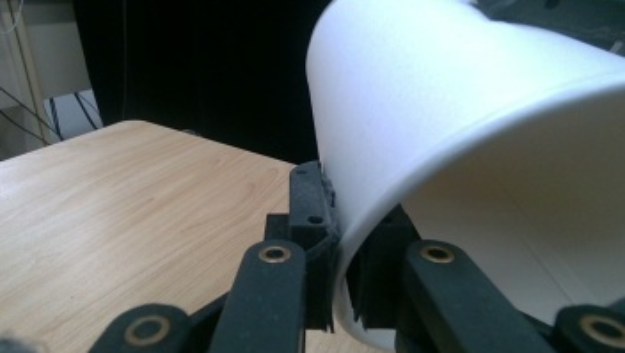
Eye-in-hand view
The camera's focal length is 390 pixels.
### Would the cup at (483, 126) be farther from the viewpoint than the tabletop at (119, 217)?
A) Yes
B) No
B

